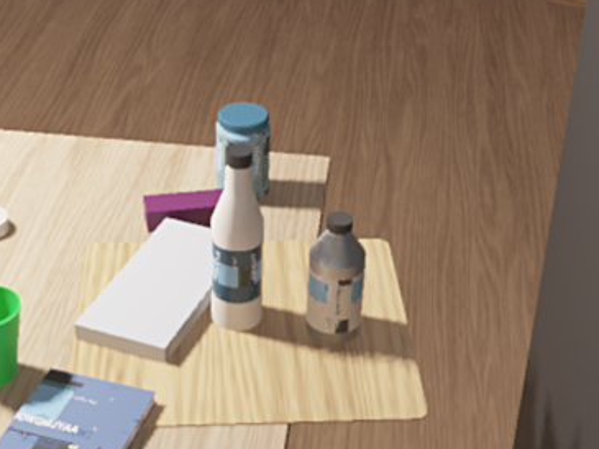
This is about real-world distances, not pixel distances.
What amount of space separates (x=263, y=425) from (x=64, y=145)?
2.177ft

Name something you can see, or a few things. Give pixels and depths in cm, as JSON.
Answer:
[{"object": "bottle", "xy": [335, 282], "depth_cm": 142.9}, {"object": "jar", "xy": [250, 131], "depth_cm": 166.7}]

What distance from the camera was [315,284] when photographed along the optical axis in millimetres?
1443

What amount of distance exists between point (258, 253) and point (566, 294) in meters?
0.464

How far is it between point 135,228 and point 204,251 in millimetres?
131

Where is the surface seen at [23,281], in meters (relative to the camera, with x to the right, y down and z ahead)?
(-0.341, 0.070, 1.564)

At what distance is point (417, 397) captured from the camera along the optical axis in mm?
1404

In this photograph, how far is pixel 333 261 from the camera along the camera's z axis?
1419mm

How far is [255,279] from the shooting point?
1.461 meters

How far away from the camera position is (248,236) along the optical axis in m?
1.421

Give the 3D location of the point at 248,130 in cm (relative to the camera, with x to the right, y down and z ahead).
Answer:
(-6.8, -12.6, 166.5)

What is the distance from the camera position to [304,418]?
1369mm

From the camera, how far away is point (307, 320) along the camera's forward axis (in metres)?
1.486

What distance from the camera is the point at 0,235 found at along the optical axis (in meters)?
1.642
